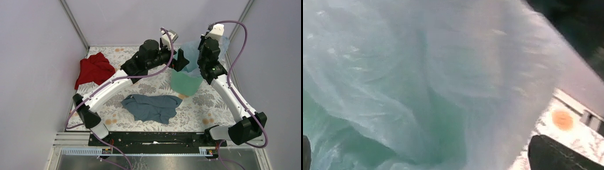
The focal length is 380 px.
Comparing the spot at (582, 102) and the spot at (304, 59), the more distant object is the spot at (582, 102).
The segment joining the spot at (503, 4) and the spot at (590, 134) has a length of 53cm.
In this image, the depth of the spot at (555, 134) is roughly 65cm.
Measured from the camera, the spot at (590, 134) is 67cm away.
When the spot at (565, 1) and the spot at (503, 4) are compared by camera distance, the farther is the spot at (503, 4).
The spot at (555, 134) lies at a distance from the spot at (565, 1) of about 53cm.
